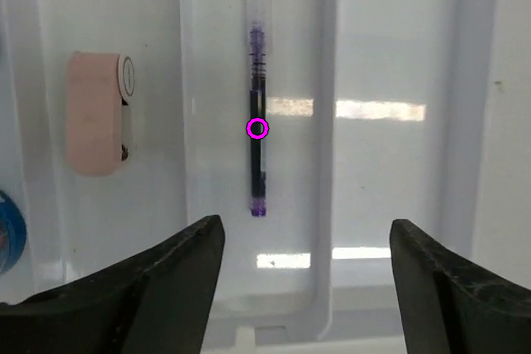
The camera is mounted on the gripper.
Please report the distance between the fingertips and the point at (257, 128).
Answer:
11 cm
